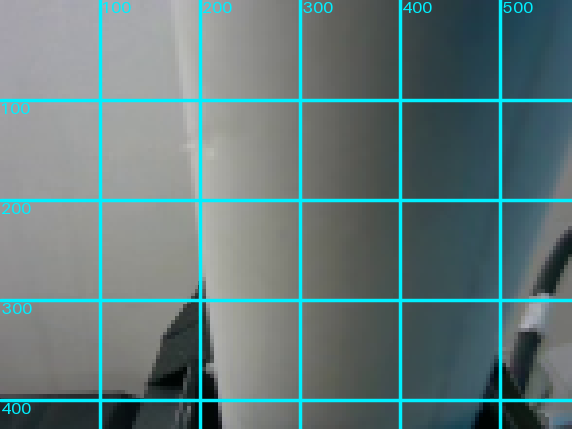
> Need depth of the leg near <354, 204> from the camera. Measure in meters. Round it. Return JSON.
{"result_m": 0.05}
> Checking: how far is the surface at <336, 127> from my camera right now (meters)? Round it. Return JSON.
{"result_m": 0.05}
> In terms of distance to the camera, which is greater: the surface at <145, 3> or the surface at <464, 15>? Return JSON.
{"result": "surface at <145, 3>"}
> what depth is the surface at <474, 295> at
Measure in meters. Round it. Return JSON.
{"result_m": 0.07}
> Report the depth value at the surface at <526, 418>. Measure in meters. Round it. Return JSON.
{"result_m": 0.07}
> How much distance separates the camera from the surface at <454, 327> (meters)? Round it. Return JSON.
{"result_m": 0.06}
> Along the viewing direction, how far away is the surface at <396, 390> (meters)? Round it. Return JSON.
{"result_m": 0.06}
